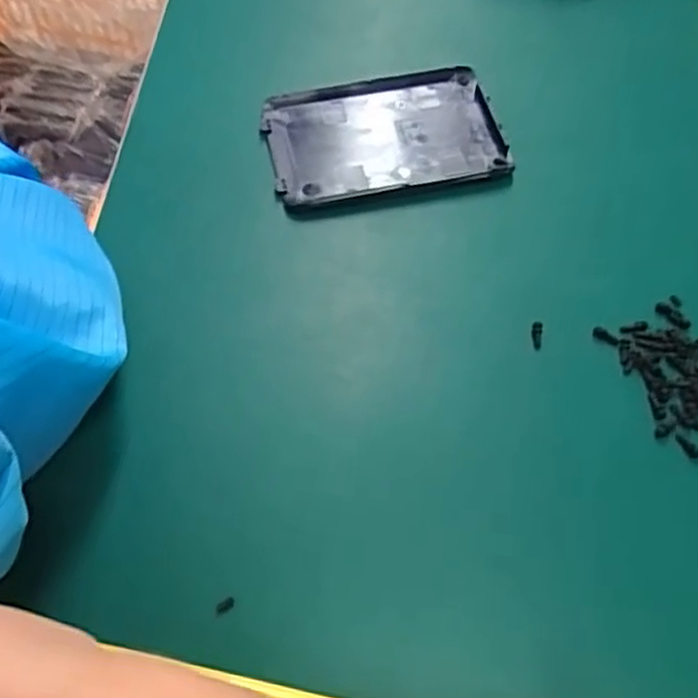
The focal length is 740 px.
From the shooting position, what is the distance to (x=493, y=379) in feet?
1.012

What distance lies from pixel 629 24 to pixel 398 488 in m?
0.290

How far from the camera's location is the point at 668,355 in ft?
1.030

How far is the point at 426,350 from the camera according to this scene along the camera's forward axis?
0.310 meters

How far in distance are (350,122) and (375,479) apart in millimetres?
175

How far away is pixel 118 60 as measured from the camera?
3.443 feet

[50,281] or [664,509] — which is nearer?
[50,281]

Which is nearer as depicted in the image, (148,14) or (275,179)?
(275,179)

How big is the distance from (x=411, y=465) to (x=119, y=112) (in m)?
0.932

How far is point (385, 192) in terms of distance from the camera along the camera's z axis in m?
0.340

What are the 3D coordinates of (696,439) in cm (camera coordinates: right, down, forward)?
(13.7, 3.5, 30.2)

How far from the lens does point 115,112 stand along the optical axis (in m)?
1.063

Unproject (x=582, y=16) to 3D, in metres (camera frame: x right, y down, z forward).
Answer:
(0.127, -0.181, 0.401)

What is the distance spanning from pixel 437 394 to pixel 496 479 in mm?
40

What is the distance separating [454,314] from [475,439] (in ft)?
0.178

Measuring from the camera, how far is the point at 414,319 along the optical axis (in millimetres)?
315

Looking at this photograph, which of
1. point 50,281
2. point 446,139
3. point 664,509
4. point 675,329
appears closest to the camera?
point 50,281

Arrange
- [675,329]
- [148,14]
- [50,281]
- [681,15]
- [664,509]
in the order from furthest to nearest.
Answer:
[148,14]
[681,15]
[675,329]
[664,509]
[50,281]

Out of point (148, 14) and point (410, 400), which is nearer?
point (410, 400)

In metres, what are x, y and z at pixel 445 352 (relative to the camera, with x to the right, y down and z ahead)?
(0.040, 0.001, 0.311)

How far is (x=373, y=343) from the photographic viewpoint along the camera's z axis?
30.9 cm

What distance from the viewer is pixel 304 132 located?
35.3cm

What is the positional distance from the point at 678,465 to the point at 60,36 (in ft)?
3.521
